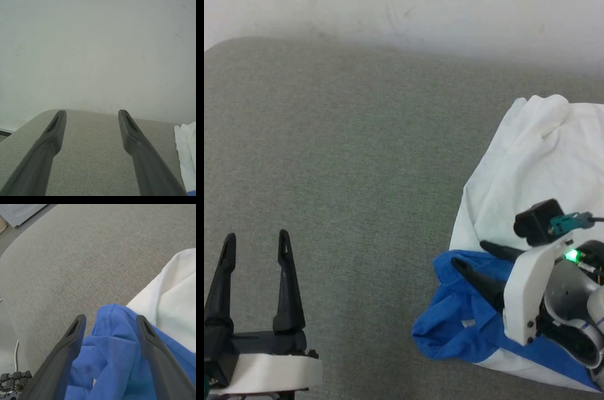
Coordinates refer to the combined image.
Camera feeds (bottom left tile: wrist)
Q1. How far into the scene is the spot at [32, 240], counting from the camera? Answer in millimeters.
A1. It's roughly 309 millimeters from the lens.

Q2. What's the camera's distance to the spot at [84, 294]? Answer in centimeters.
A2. The depth is 18.2 centimeters.

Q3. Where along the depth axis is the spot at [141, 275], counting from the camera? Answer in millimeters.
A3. Somewhere near 160 millimeters.

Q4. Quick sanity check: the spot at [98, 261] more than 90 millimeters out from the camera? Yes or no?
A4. yes

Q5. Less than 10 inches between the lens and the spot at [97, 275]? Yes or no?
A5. yes

